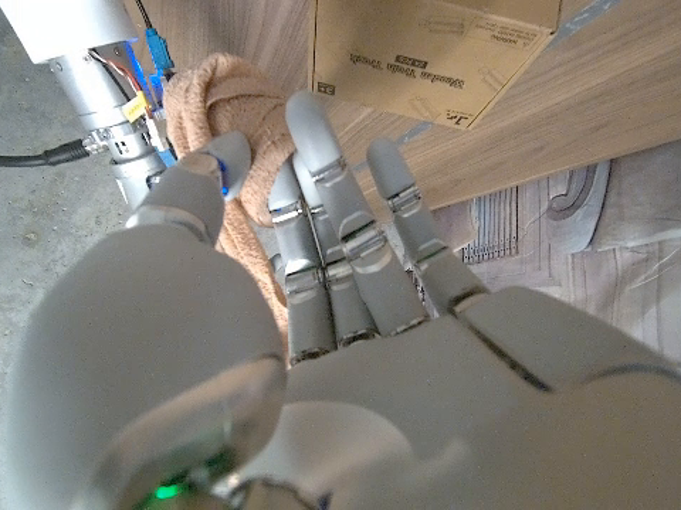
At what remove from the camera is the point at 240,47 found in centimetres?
43.1

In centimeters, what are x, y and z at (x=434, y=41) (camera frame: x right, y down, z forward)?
(8.4, -17.7, 29.8)

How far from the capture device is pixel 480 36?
0.28 meters

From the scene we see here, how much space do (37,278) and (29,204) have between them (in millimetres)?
137

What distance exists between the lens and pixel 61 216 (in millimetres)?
615

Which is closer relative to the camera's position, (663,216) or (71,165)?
(663,216)

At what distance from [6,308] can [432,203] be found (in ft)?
3.03

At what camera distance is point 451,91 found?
35.0cm

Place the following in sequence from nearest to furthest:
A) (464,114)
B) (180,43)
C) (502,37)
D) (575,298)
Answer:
(502,37), (464,114), (180,43), (575,298)

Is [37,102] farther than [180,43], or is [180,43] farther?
[37,102]

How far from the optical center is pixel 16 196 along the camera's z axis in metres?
0.58

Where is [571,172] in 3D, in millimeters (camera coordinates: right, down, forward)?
(405, -134, 593)

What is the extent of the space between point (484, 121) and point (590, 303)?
31.2 cm

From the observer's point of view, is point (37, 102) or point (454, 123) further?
point (37, 102)

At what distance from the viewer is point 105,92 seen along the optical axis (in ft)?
0.74

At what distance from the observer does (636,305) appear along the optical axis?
465 millimetres

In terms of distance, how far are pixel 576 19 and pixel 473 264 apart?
472mm

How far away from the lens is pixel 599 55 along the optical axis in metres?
0.37

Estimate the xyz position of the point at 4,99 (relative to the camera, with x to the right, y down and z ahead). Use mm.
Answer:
(-665, -282, 585)

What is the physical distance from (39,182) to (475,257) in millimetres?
935

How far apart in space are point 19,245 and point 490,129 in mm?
877

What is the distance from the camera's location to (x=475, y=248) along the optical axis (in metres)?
0.74

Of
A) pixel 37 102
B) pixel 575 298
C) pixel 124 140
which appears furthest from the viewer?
pixel 37 102
